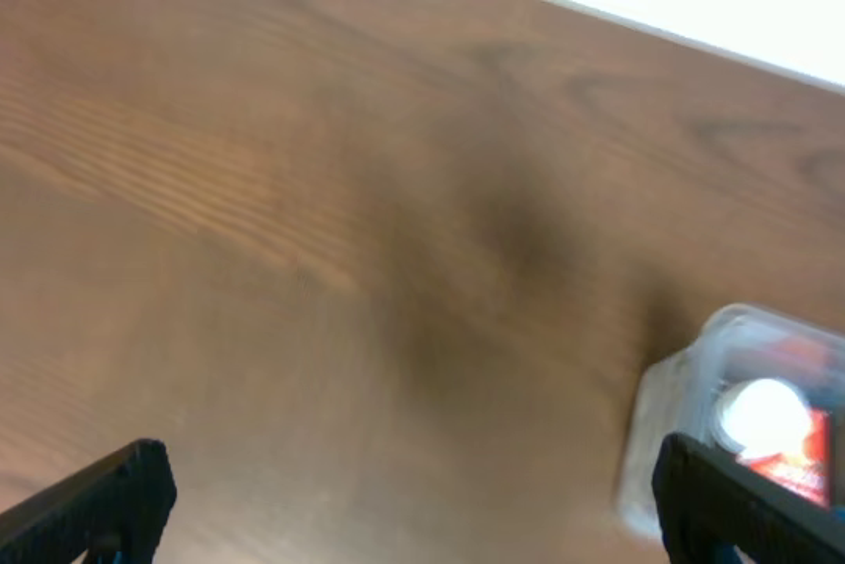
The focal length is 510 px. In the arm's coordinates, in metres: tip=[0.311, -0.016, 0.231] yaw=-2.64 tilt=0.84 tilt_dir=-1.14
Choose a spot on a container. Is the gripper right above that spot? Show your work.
Container: at (778, 390)
Spot straight below the gripper: (368, 479)
Gap right in the picture ≈ 0.189 m
Gap up in the picture ≈ 0.038 m
Picture right, in the arm's axes = (cos(yaw), sin(yaw)) = (cos(-2.64), sin(-2.64)) = (-0.877, -0.481)
Picture up, in the arm's axes = (-sin(yaw), cos(yaw)) = (0.481, -0.877)
Move = gap right × picture right + gap up × picture up = 0.189 × (-0.877, -0.481) + 0.038 × (0.481, -0.877) = (-0.147, -0.124) m
New position = tip + move = (0.311, -0.016) + (-0.147, -0.124) = (0.164, -0.140) m
Distance to move = √((-0.147)² + (-0.124)²) = 0.192 m
Lined up (within 0.02 m)? 0.192 ≥ 0.02, so no
